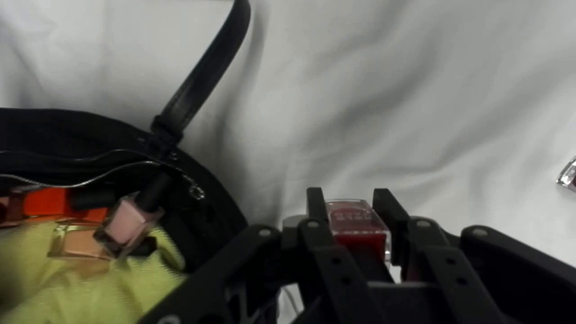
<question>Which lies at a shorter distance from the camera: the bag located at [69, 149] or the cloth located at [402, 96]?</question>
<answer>The bag, it seems.</answer>
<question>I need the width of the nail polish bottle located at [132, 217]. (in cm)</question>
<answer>I'd estimate 3.1 cm.</answer>
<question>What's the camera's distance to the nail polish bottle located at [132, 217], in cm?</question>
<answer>24.0 cm from the camera.</answer>
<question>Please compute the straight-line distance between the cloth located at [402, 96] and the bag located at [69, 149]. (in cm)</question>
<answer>roughly 24.5 cm</answer>
